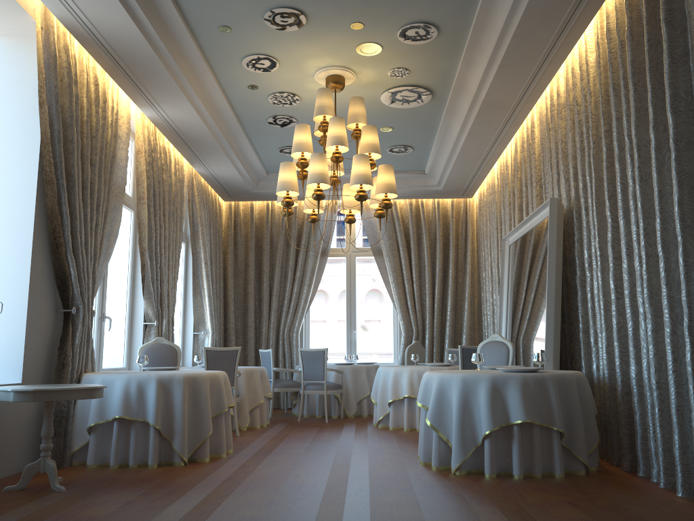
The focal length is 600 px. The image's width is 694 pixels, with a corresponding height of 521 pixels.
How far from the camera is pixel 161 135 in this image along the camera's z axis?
870cm

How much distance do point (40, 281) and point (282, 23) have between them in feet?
11.3

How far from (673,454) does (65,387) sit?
4547 mm

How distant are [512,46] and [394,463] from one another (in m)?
4.25

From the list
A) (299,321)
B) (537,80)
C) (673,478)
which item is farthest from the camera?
(299,321)

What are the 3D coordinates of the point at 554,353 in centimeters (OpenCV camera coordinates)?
(210, 94, 609)

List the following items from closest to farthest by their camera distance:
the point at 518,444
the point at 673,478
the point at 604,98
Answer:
the point at 673,478
the point at 518,444
the point at 604,98

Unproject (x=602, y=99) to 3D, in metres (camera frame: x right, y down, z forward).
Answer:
(2.39, -1.50, 5.61)

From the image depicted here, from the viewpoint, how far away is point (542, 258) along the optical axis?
6760 millimetres

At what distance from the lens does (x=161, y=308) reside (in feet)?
27.4

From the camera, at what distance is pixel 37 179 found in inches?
219

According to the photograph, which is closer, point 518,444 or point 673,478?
point 673,478

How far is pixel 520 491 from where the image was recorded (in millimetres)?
4386

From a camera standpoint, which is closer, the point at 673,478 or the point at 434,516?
the point at 434,516

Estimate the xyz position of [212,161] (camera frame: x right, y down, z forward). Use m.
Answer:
(-2.15, -1.57, 9.60)

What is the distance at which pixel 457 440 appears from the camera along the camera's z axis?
5049mm

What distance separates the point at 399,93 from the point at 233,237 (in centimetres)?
544

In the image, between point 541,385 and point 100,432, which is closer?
point 541,385

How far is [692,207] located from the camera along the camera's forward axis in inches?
164

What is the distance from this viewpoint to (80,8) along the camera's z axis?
5.37 meters

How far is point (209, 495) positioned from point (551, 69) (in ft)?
17.9

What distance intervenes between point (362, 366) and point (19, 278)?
5837 mm

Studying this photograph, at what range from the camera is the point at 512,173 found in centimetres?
905
